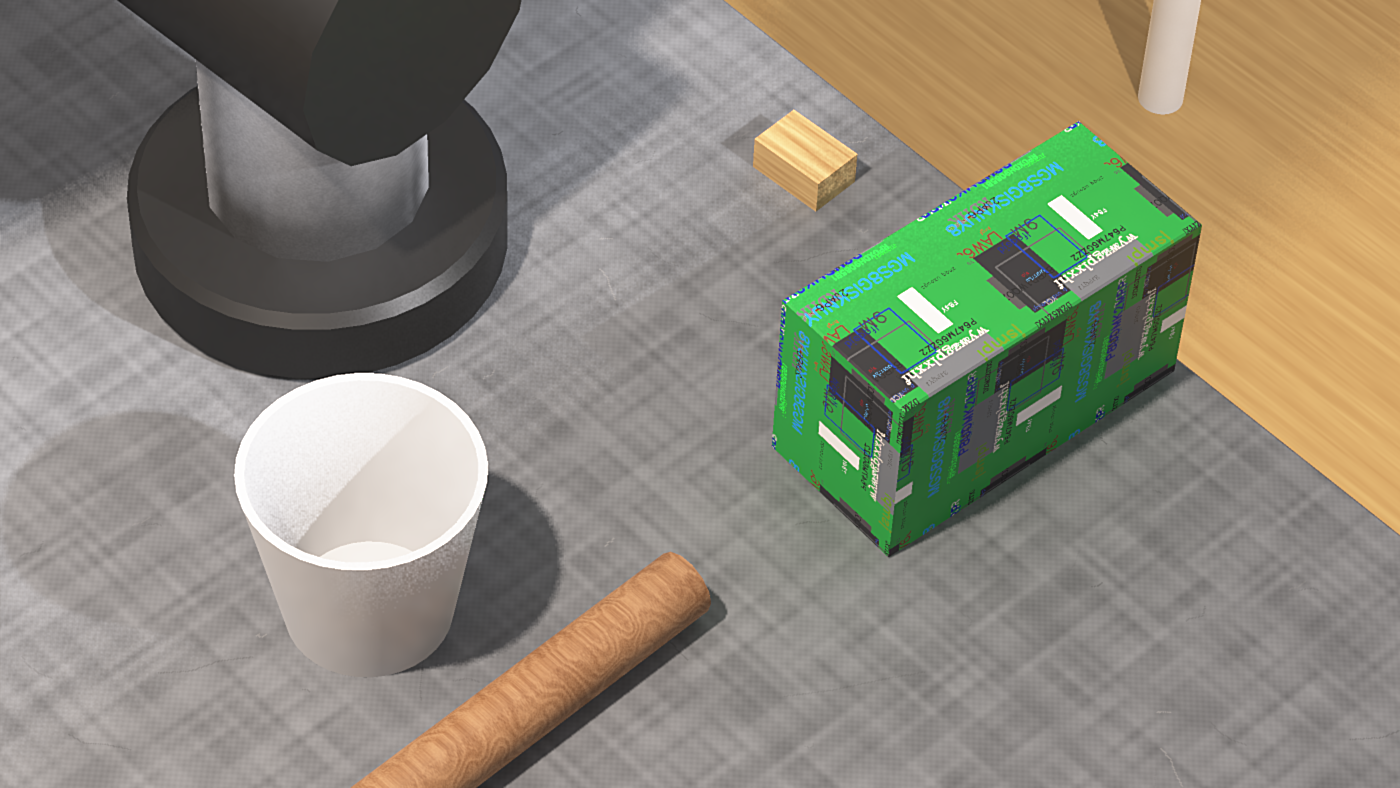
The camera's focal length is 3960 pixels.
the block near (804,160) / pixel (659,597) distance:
0.22 m
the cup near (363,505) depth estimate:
1.37 m
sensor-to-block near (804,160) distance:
1.49 m
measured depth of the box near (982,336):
1.35 m
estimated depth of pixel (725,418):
1.43 m
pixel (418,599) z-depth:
1.31 m
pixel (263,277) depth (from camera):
1.42 m
